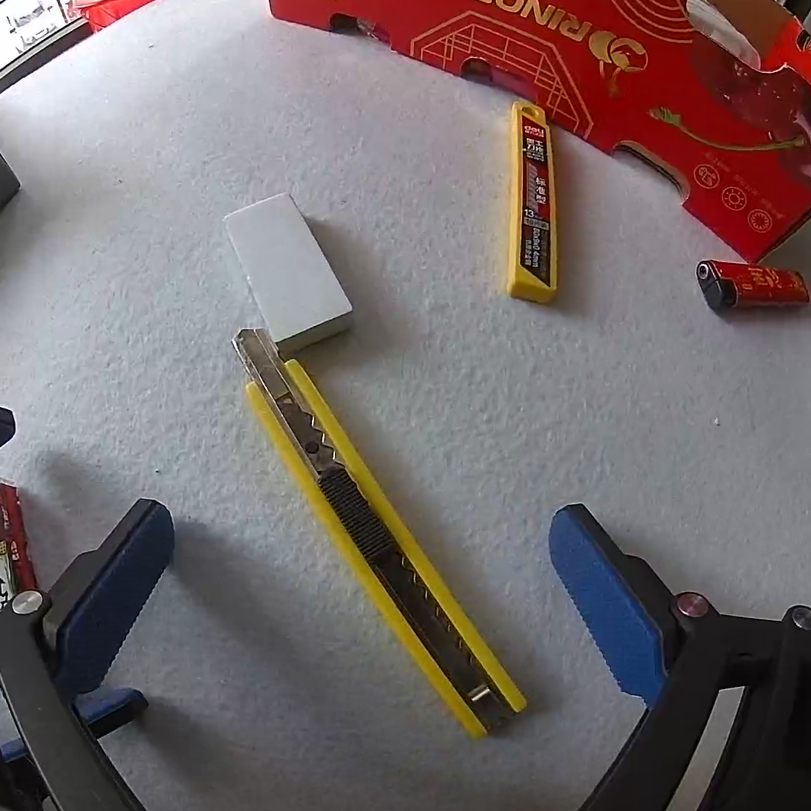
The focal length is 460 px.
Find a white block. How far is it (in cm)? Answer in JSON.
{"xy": [290, 277], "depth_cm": 12.5}
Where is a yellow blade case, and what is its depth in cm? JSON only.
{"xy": [535, 203], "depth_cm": 13.9}
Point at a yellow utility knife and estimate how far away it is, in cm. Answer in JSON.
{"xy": [379, 537], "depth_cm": 10.3}
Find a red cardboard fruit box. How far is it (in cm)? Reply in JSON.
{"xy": [543, 17], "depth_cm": 12.6}
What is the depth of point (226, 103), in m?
0.169
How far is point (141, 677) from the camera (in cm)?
9.4
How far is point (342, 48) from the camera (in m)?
0.186
